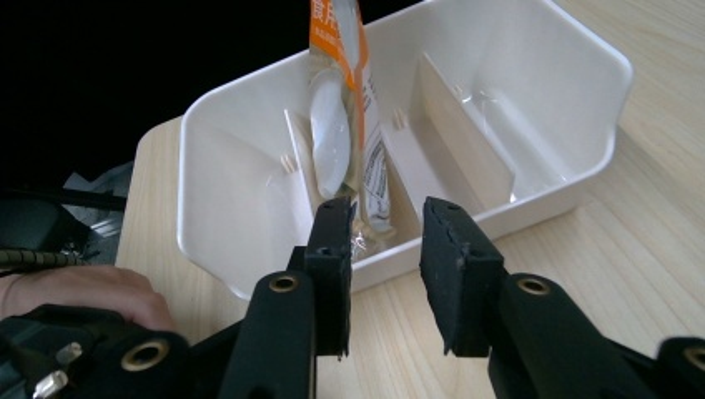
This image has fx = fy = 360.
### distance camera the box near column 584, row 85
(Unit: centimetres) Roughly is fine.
Somewhere near 20 centimetres.

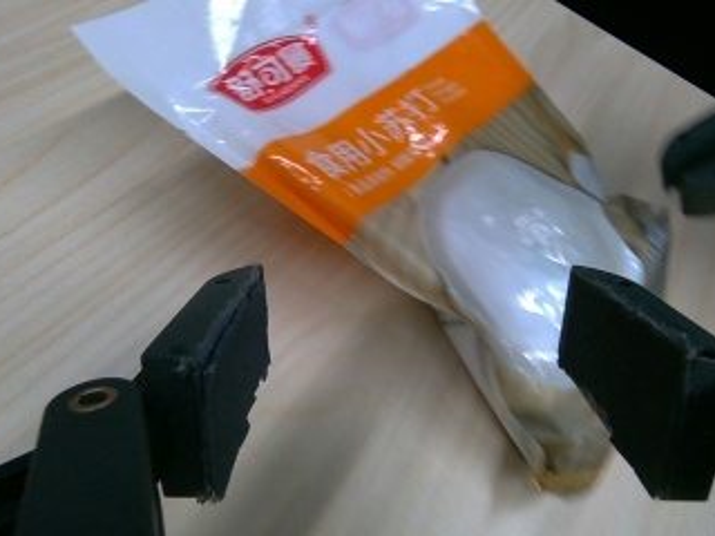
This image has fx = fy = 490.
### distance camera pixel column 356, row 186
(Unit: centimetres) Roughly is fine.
Somewhere near 15 centimetres.

